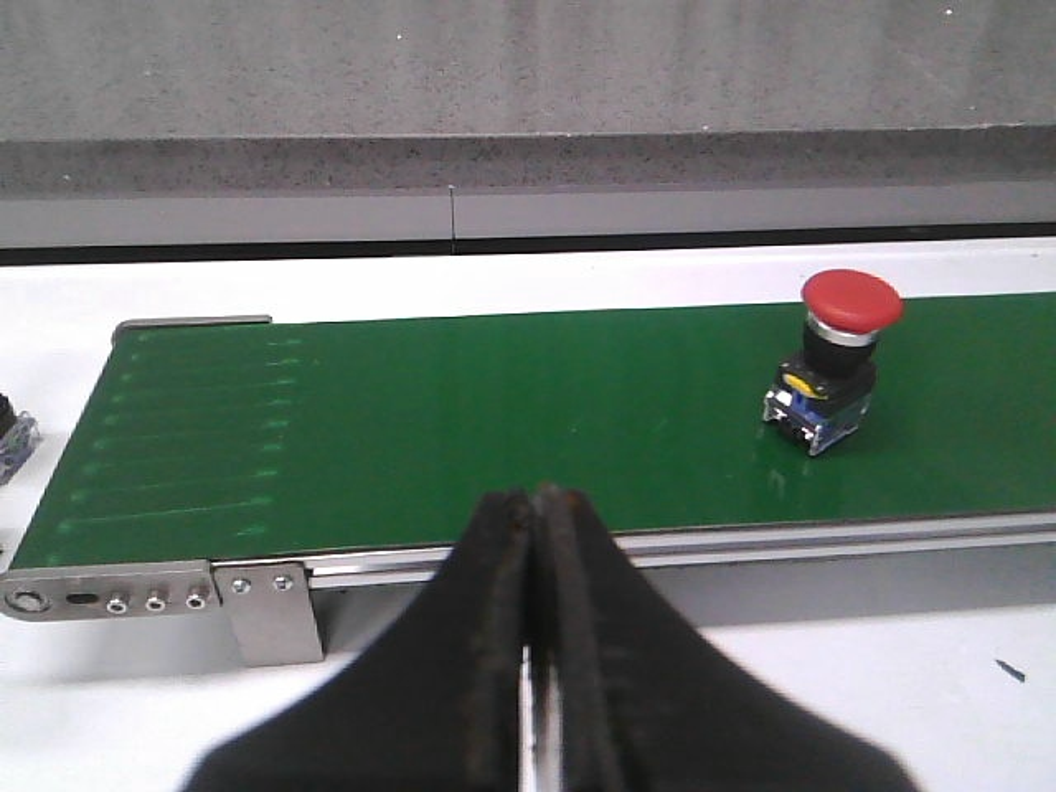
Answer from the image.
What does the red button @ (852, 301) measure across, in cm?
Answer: 3.7 centimetres
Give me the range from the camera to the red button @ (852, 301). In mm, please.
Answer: 329 millimetres
